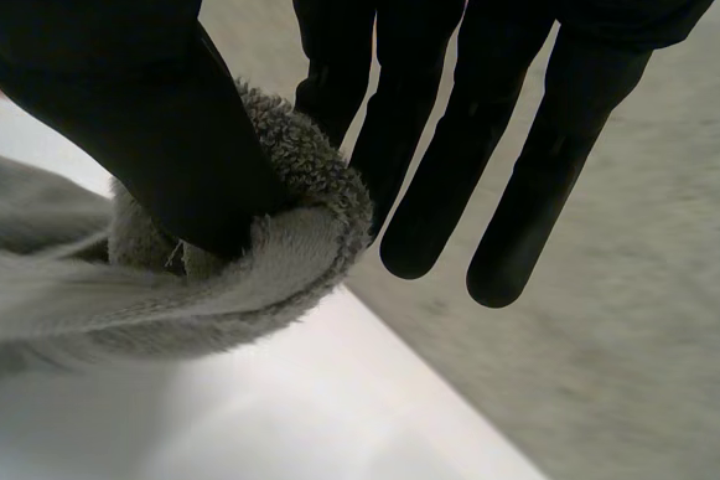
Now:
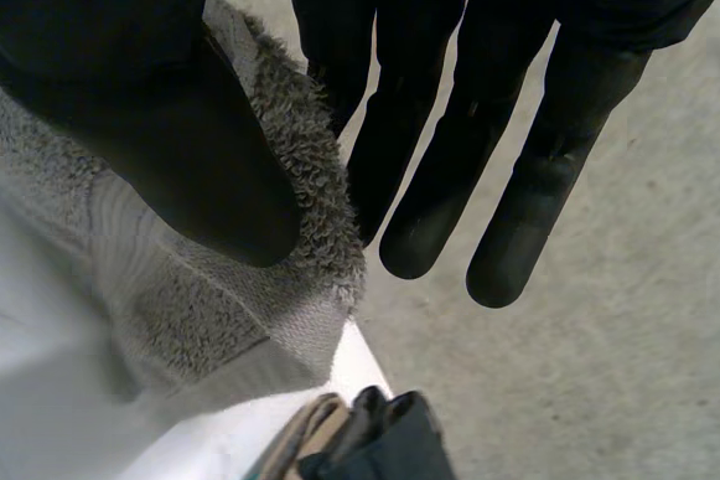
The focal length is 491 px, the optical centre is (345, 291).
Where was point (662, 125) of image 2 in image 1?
out of view
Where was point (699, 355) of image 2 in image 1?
out of view
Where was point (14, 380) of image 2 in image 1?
out of view
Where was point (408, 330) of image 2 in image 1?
[583, 427]
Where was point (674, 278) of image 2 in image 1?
out of view
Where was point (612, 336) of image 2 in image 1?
out of view
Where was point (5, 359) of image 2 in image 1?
out of view
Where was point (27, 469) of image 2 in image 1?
out of view
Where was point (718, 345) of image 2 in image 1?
out of view
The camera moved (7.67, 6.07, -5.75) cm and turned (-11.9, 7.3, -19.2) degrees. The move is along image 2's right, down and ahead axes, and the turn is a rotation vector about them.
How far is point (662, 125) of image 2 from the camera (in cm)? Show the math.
In image 1: out of view, so can't triangulate
Depth ≈ 58.7 cm
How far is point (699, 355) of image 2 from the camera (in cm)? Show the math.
In image 1: out of view, so can't triangulate
Depth ≈ 62.3 cm
